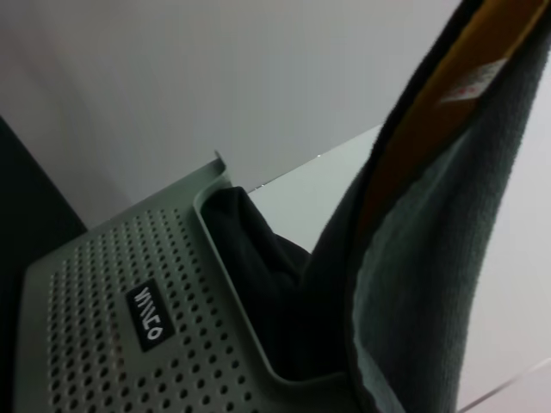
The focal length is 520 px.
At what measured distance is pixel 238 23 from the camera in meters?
0.604

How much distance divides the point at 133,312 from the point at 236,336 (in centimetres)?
8.0

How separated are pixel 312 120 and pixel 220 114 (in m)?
0.135

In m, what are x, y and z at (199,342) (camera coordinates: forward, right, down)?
(0.300, -0.047, 0.077)

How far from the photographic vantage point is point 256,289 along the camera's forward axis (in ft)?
1.044

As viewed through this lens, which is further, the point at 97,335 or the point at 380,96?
the point at 380,96

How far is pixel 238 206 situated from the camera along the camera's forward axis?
1.311 ft

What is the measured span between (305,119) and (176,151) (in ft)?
0.593

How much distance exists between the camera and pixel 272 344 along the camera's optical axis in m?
0.289

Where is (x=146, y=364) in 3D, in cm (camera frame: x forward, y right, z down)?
(30.2, -7.7, 9.0)

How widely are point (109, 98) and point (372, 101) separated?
35.8 cm

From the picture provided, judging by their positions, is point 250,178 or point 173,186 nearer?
point 173,186

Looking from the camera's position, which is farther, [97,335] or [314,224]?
[314,224]

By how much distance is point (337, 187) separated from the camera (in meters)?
0.705

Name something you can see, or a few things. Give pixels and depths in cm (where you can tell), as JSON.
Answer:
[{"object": "box", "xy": [130, 343], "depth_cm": 31.6}, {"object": "towel", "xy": [422, 284]}]

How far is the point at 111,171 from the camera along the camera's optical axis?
616 mm

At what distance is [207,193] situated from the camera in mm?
401

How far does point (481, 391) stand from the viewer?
50.2 centimetres
